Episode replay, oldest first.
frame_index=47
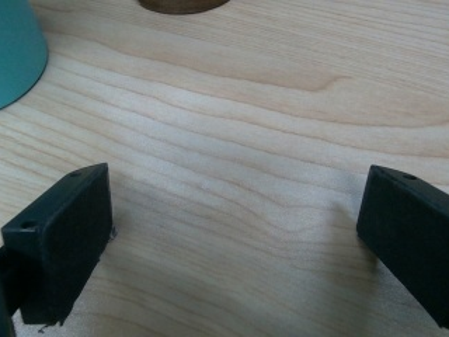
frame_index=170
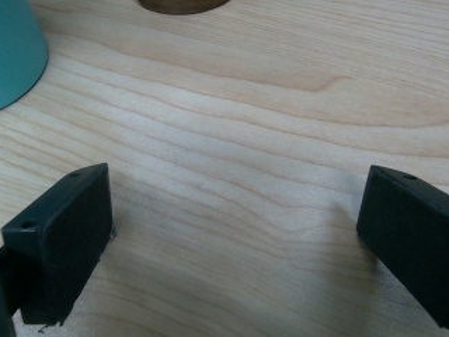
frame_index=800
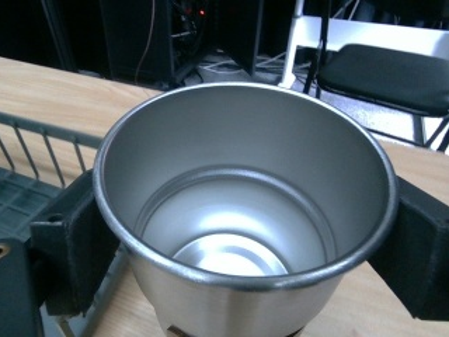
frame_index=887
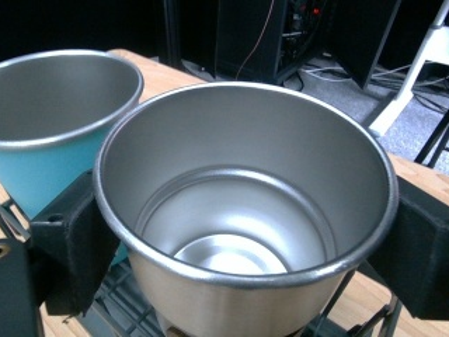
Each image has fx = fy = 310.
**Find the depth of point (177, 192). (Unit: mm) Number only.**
116

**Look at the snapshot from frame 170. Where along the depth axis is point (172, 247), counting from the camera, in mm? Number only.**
97

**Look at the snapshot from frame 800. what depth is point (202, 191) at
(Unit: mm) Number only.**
125

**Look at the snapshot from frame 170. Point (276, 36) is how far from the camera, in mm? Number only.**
144

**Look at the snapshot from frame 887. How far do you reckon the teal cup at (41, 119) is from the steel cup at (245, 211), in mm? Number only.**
130

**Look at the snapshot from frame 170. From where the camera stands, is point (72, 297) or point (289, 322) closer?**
point (72, 297)

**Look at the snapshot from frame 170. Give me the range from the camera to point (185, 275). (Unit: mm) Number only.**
94

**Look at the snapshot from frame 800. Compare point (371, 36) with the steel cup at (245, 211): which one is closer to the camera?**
steel cup at (245, 211)

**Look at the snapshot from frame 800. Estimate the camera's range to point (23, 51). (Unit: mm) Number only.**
1297

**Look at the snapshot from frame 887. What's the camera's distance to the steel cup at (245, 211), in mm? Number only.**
126

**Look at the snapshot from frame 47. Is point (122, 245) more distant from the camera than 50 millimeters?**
Yes.

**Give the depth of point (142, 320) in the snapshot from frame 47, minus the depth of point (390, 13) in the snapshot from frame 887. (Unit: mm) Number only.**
-1206

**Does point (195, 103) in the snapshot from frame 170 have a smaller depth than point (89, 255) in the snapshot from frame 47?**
No.

